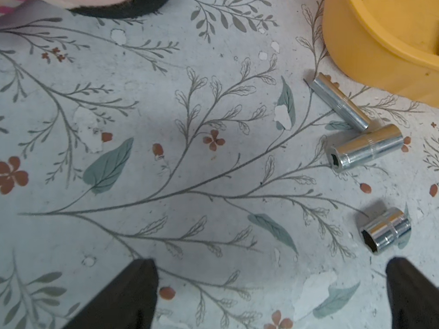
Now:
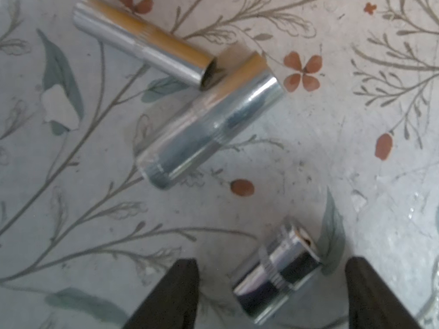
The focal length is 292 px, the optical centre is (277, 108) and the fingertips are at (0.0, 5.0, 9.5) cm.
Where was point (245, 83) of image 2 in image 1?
[387, 137]
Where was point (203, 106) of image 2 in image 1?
[368, 141]
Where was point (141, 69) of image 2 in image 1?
[327, 113]
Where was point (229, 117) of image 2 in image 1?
[378, 149]
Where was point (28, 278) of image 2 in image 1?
[241, 201]
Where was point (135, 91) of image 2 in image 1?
[322, 122]
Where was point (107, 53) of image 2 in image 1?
[313, 99]
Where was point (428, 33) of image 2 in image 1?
out of view
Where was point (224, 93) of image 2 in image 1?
[375, 138]
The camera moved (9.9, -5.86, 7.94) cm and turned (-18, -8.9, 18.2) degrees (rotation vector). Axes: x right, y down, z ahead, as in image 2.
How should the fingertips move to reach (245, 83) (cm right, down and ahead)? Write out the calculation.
In image 1: (387, 137)
Lens distortion: small
Corrected for the turn = (387, 137) rotated by (18, 8.9, -18.2) degrees = (436, -4)
Disparity in x = 436 - 245 = 191 px
Pixels from centre = 436 - 277 = 159 px
Depth = (focal length * move right - pixels from centre * move ahead) / disparity = (292 * 9.9 - 159 * 7.94) / 191 = (2890.8 - 1262.46) / 191 = 1628.34 / 191 = 8.5 cm
Right of the camera = (x - centre x) * depth / focal length = (245 - 277) * 8.5 / 292 = -0.9 cm
Down from the camera = (y - centre y) * depth / focal length = (83 - 108) * 8.5 / 292 = -0.7 cm
Offset = (right, down, depth) - fingertips = (-0.9, -0.7, 8.5) - (0.0, 5.0, 9.5) = (-0.9, -5.7, -1.0) cm
Is that point where the fingertips would close? no
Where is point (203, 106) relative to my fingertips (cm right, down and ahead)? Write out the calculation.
In image 1: (368, 141)
Lens distortion: small
Corrected for the turn = (368, 141) rotated by (18, 8.9, -18.2) degrees = (415, 8)
Disparity in x = 415 - 203 = 212 px
Pixels from centre = 415 - 277 = 138 px
Depth = (focal length * move right - pixels from centre * move ahead) / disparity = (292 * 9.9 - 138 * 7.94) / 212 = (2890.8 - 1095.72) / 212 = 1795.08 / 212 = 8.5 cm
Right of the camera = (x - centre x) * depth / focal length = (203 - 277) * 8.5 / 292 = -2.2 cm
Down from the camera = (y - centre y) * depth / focal length = (106 - 108) * 8.5 / 292 = -0.1 cm
Offset = (right, down, depth) - fingertips = (-2.2, -0.1, 8.5) - (0.0, 5.0, 9.5) = (-2.2, -5.1, -1.0) cm
Is that point where the fingertips would close? no
